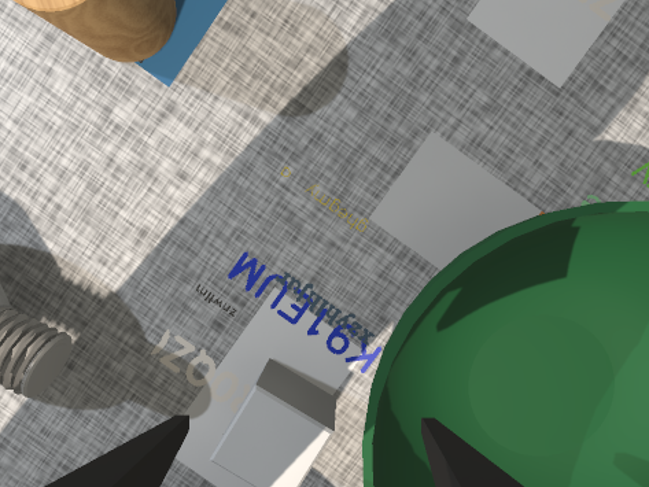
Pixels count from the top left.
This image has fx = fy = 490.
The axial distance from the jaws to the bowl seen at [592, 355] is 2.3in.
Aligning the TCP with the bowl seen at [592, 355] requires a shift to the right.
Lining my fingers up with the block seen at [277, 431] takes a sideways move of 0.5in to the left.
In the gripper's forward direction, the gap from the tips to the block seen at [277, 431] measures 1.2in.
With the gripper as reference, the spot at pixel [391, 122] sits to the right.
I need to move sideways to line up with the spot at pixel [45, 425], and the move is 4.7in to the left.
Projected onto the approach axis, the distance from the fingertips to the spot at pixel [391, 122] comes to 2.5in.
